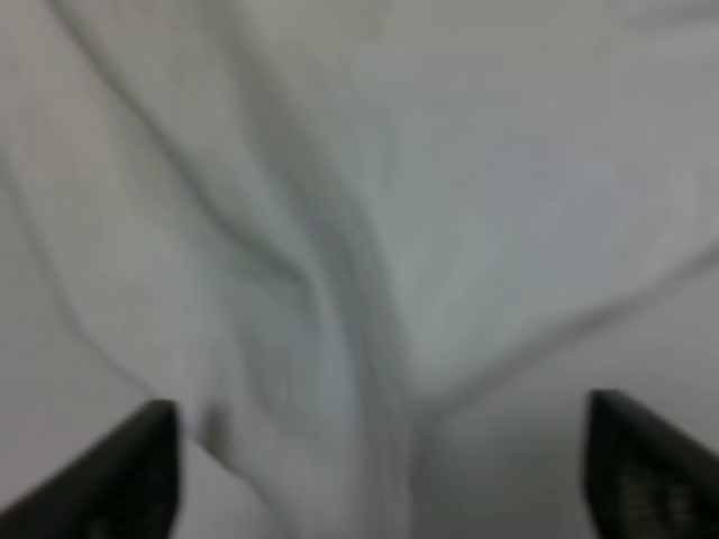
Between the spot at (283, 378) and the spot at (298, 515), what's the distance? (in millimetres)
Answer:
60mm
depth from camera for the spot at (283, 378)
(in millimetres)
Answer:
248mm
What distance is the spot at (305, 234) from the camera at? (in millimetres)
Answer:
232mm
Could you tell me how far apart the spot at (305, 234) and the spot at (570, 331) really are? (in millimetres)
Answer:
104mm
I'd like the distance from the camera to the spot at (253, 215). (in millimetres)
Answer:
230mm
